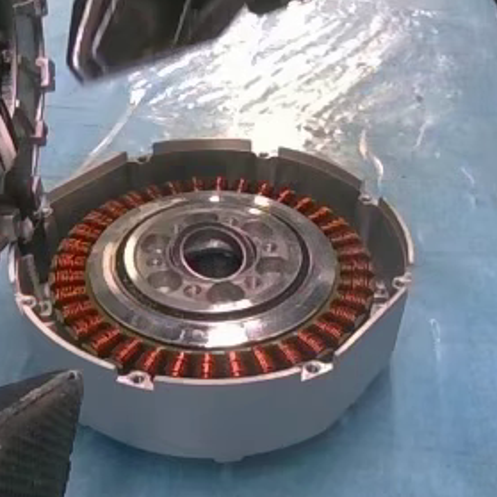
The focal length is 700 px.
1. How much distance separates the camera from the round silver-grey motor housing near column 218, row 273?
6.6 in
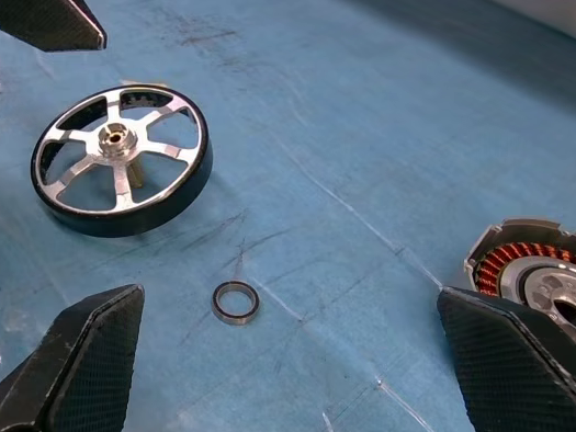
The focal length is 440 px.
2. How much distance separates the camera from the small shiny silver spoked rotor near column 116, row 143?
7.6 in
